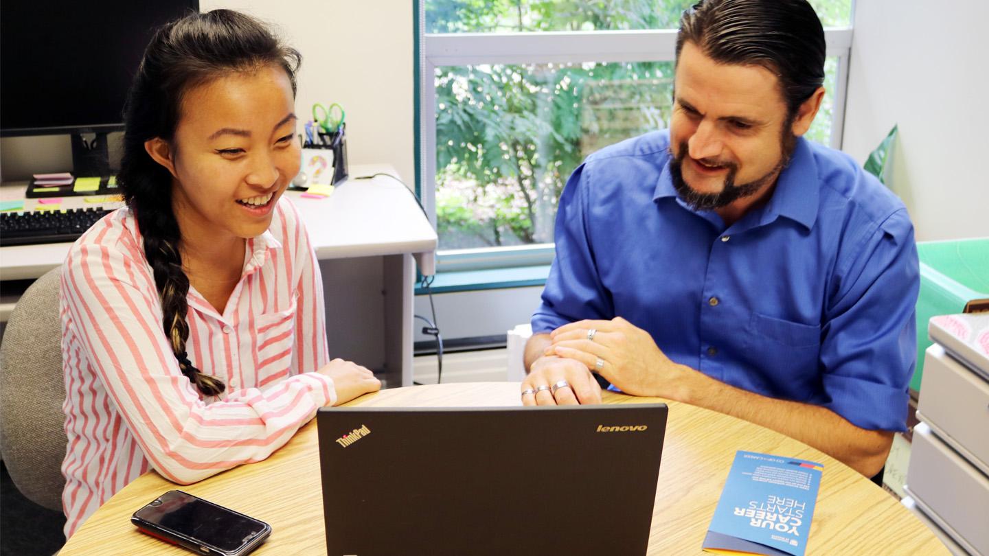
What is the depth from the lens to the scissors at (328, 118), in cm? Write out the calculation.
Opposite edges: (312, 115), (345, 115)
Real size parallel to the image plane: about 9.2 cm
Size in pixels = 345 - 312 = 33 px
Focal length: about 920 px
Distance from the camera = focal length * real size / size in pixels = 920 * 9.2 / 33 = 256.5 cm
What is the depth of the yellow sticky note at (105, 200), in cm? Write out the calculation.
Opposite edges: (82, 200), (122, 198)
Real size parallel to the image plane: about 9.7 cm
Size in pixels = sqrt((122 - 82)^2 + (200 - 198)^2) = 40 px
Distance from the camera = focal length * real size / size in pixels = 920 * 9.7 / 40 = 223.1 cm
